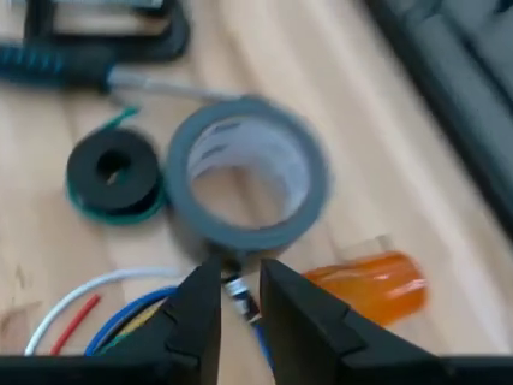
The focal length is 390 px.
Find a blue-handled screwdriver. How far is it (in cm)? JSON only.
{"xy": [40, 65], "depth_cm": 31.1}
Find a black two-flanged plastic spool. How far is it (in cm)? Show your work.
Position in the image: (114, 191)
Edges: (107, 128), (119, 224)
Span in the image = √((119 − 107)² + (224 − 128)²) = 97 px
True span ≈ 7.2 cm
Distance = focal length × true span / span in the image = 390 × 7.2 / 97 = 28.9 cm
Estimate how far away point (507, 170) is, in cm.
32.4
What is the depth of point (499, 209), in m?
0.321
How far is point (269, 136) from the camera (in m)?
0.268
